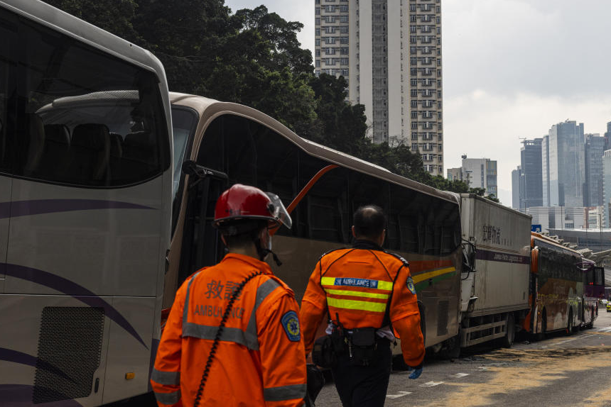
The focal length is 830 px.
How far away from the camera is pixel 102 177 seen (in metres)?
6.71

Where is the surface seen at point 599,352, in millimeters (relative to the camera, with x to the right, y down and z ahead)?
(7615, 3872, 21953)

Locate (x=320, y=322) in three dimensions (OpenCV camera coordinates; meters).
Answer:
(0.09, 0.74, 5.14)

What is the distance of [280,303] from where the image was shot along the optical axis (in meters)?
2.85

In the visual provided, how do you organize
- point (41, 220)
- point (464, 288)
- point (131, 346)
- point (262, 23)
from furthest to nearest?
point (262, 23)
point (464, 288)
point (131, 346)
point (41, 220)

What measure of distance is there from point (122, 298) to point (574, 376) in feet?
34.6

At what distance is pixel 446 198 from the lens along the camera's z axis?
58.4 feet

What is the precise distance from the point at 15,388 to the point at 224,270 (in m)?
3.34

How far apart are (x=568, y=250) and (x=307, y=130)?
20.5 m

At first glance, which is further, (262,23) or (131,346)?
(262,23)

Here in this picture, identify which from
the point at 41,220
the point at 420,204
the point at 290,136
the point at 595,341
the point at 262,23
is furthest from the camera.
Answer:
the point at 262,23

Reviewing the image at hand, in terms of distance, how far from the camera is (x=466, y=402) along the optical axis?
11174 mm

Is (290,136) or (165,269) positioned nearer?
(165,269)

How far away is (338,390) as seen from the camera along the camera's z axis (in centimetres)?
504

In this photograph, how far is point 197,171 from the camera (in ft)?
27.8

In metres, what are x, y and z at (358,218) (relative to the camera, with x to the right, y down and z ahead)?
(0.32, 0.09, 5.07)

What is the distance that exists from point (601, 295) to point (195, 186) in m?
35.5

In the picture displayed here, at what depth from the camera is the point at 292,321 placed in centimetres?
287

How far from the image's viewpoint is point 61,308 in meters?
6.18

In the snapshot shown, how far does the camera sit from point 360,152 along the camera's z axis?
229 feet

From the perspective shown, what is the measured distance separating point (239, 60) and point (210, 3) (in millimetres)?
3993

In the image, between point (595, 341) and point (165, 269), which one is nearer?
point (165, 269)

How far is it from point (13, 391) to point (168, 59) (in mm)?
29889
